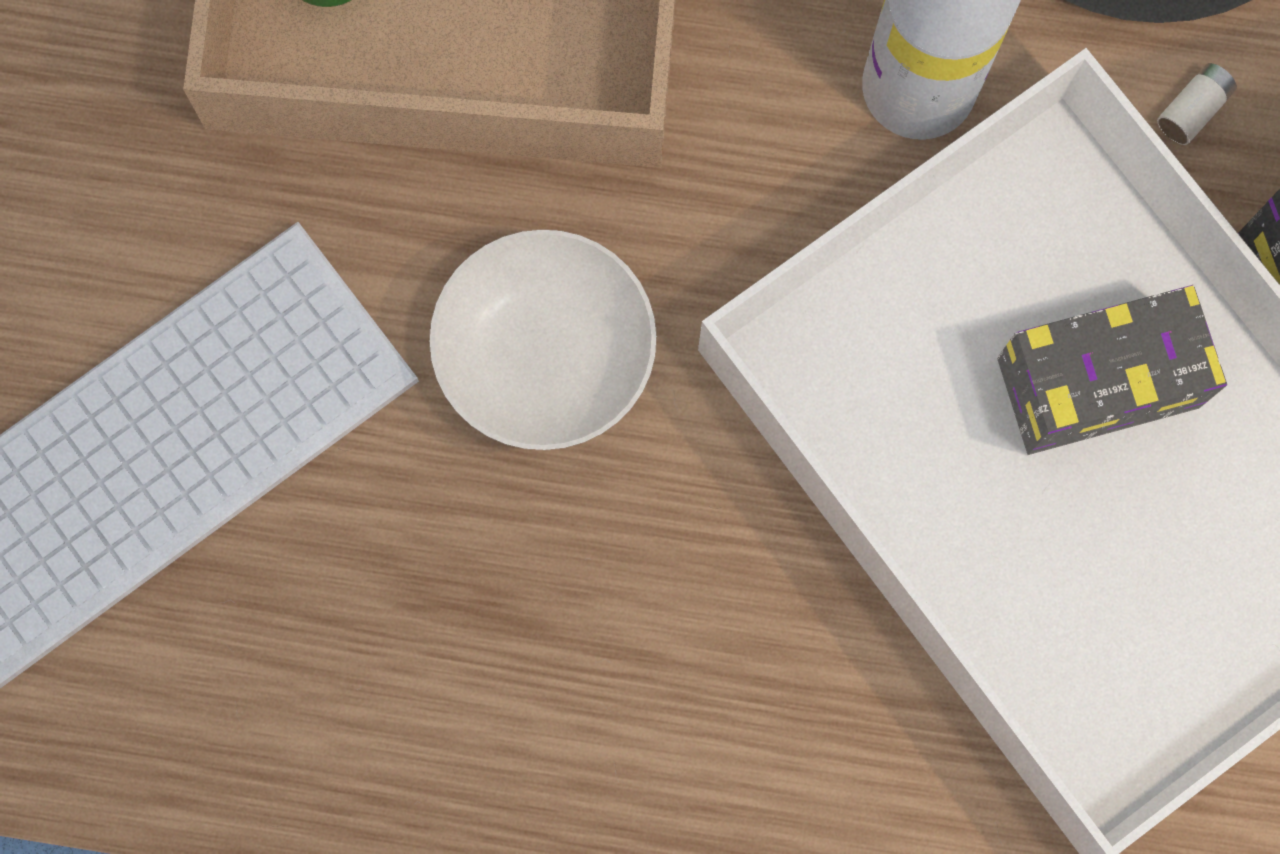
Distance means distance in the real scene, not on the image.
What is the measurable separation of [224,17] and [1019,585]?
62.8 centimetres

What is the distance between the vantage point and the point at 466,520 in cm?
141.6

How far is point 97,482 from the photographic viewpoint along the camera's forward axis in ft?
4.60

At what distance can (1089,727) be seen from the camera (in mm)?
1389

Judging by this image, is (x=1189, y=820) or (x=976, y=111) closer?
(x=1189, y=820)

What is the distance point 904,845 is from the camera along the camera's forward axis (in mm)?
1377

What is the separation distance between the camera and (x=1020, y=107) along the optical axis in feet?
4.60

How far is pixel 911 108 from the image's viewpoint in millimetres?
1417

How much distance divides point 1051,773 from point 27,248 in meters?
0.73

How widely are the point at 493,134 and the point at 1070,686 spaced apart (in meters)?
0.50

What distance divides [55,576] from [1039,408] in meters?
0.62

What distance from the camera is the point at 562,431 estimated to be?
141.0 centimetres

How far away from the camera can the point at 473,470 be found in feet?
4.67

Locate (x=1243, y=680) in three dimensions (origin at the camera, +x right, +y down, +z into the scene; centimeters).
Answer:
(37.7, 15.8, 139.6)

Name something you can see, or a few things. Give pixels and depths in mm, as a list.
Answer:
- box (1111, 369): 1363 mm
- keyboard (180, 437): 1411 mm

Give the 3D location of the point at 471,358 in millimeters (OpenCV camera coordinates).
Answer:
(-108, -44, 1428)
